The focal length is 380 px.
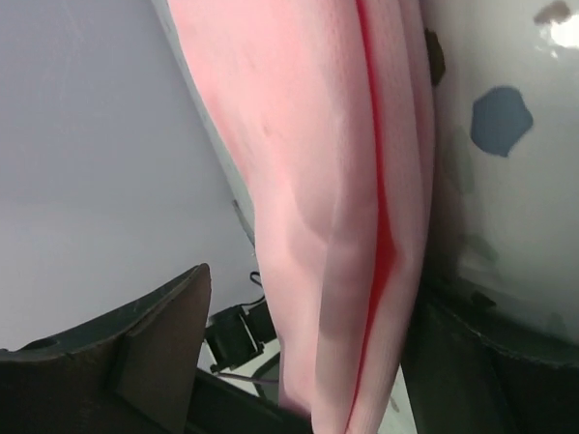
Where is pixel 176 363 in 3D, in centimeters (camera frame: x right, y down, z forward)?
(-3.1, 4.1, 10.5)

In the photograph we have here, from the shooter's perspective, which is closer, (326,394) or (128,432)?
(128,432)

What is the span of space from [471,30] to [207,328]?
566 millimetres

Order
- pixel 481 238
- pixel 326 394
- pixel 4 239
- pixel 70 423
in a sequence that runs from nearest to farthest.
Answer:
pixel 70 423, pixel 481 238, pixel 326 394, pixel 4 239

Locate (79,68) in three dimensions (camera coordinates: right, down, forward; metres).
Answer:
(-0.324, -0.230, 0.597)

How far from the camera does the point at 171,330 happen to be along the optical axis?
10.1 centimetres

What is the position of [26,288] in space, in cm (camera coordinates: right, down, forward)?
(-50.9, 13.8, 74.2)

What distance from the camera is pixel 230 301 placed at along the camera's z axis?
964 millimetres

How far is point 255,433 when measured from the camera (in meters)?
0.163

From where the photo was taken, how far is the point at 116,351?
0.072 metres

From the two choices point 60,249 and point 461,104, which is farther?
point 60,249

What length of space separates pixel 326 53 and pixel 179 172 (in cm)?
69.9

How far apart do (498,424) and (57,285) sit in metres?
0.865

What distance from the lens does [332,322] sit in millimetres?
106

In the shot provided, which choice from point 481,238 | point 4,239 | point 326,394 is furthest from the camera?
point 4,239

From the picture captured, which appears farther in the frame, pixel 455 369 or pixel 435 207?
pixel 435 207

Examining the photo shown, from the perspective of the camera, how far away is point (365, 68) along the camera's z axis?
7.5 cm

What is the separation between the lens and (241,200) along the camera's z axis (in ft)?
2.270

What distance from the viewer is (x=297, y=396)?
16.4 centimetres

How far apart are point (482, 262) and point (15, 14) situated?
68.4 cm

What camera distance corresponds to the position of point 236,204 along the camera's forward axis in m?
0.815

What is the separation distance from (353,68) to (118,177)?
0.707m

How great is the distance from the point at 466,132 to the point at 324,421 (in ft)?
0.341
